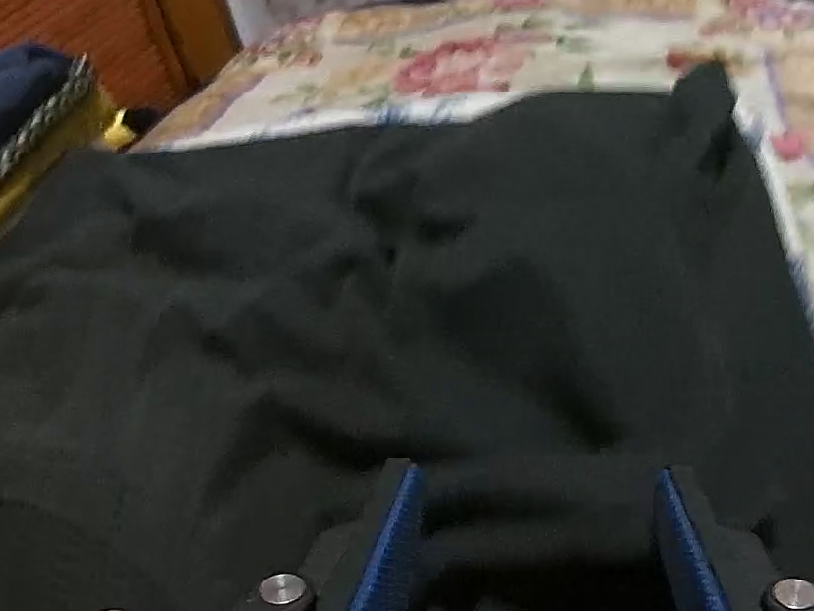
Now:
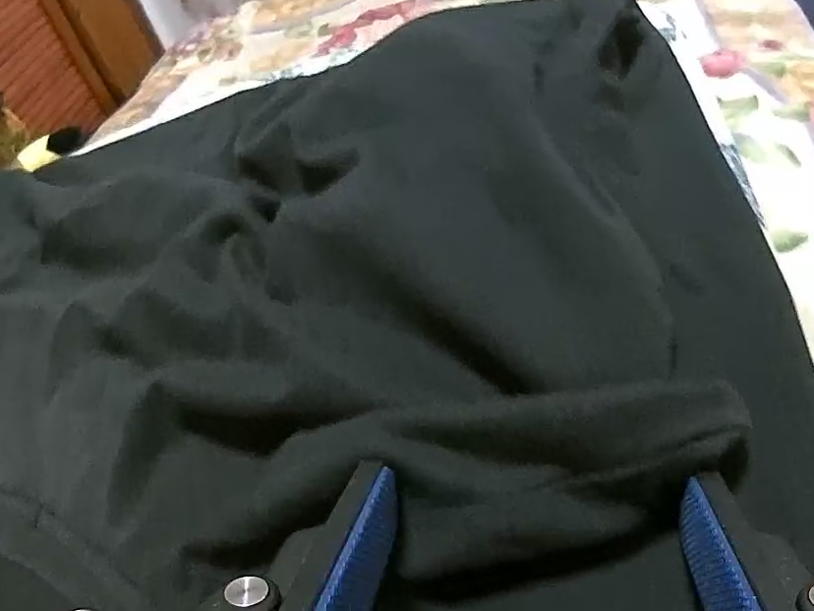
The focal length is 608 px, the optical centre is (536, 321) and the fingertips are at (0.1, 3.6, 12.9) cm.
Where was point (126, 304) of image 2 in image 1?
[237, 316]
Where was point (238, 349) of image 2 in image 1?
[352, 379]
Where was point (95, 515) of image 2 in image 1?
[187, 504]
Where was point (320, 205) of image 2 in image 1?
[442, 259]
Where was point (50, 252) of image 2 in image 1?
[143, 241]
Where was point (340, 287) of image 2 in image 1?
[456, 338]
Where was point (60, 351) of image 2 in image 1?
[155, 343]
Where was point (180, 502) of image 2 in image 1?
[281, 503]
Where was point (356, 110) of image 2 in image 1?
[478, 175]
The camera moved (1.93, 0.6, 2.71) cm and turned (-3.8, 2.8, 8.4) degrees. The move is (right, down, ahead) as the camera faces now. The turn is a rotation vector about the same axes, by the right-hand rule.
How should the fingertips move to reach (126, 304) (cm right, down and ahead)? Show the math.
In image 1: (237, 316)
Lens distortion: too large to triangulate
Depth ≈ 17.0 cm
Right of the camera ≈ -13.8 cm
Down from the camera ≈ -0.6 cm
From the fingertips = (right, down, depth) - fingertips = (-13.8, -0.6, 17.0) - (0.1, 3.6, 12.9) = (-13.9, -4.2, 4.1) cm
Between the fingers? no
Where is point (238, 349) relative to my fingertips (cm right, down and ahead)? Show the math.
In image 1: (352, 379)
Lens distortion: too large to triangulate
Depth ≈ 15.3 cm
Right of the camera ≈ -8.2 cm
Down from the camera ≈ 0.8 cm
From the fingertips = (right, down, depth) - fingertips = (-8.2, 0.8, 15.3) - (0.1, 3.6, 12.9) = (-8.3, -2.8, 2.4) cm
Between the fingers? no
